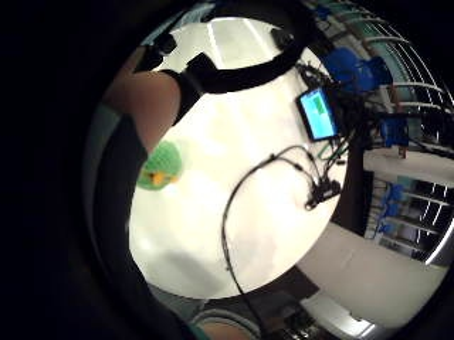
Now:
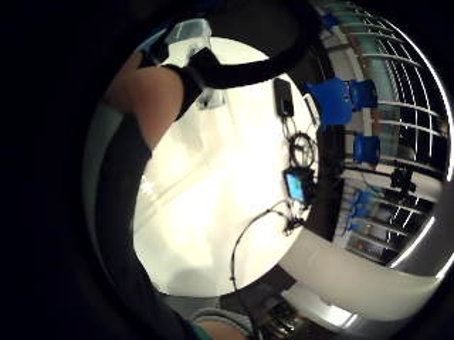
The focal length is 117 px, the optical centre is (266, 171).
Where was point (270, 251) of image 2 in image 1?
[280, 233]
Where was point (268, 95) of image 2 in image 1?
[266, 37]
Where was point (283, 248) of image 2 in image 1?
[302, 232]
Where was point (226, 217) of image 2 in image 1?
[201, 141]
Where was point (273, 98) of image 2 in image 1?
[270, 39]
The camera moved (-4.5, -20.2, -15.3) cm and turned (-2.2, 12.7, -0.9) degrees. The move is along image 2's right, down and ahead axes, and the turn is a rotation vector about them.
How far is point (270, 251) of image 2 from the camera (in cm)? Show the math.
In image 1: (280, 233)
Lens distortion: too large to triangulate
Estimated depth ≈ 43.3 cm
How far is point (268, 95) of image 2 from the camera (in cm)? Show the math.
In image 1: (266, 37)
Lens distortion: too large to triangulate
Estimated depth ≈ 33.5 cm
